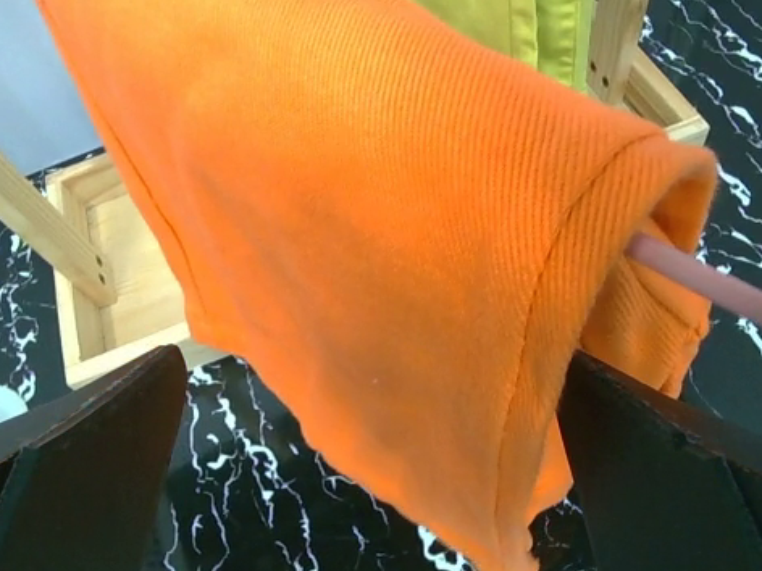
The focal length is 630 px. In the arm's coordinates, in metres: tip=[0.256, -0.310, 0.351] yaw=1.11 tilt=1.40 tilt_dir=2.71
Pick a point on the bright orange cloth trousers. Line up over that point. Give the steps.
Bright orange cloth trousers: at (378, 218)
Where the gripper would land: (382, 395)
Error right in the image ~ 0.007 m
Error up in the image ~ 0.013 m
Image right, in the arm's axes = (cos(yaw), sin(yaw)) = (cos(1.11), sin(1.11)) = (0.445, 0.896)
Image up, in the arm's axes = (-sin(yaw), cos(yaw)) = (-0.896, 0.445)
Move = error right * image right + error up * image up = 0.007 * (0.445, 0.896) + 0.013 * (-0.896, 0.445) = (-0.009, 0.012) m
Target = tip + move = (0.256, -0.310) + (-0.009, 0.012) = (0.247, -0.298) m
Length of the move = sqrt((-0.009)**2 + 0.012**2) = 0.015 m
Lined up already (within 0.02 m)? 0.015 < 0.02, so yes
